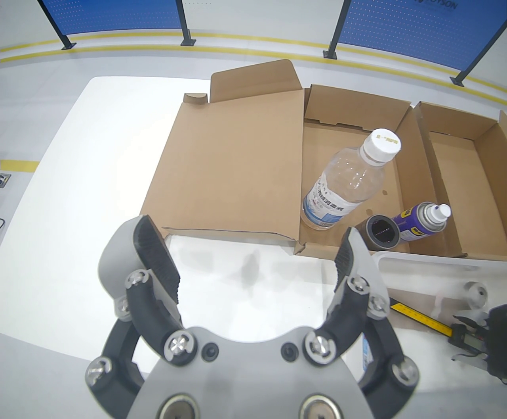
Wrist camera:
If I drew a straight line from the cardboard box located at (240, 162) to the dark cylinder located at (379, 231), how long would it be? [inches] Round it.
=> 10 inches
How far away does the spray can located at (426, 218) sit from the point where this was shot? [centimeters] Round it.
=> 23 centimeters
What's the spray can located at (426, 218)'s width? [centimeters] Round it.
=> 4 centimeters
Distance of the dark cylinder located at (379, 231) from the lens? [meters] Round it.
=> 0.27 meters
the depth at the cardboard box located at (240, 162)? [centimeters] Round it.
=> 33 centimeters
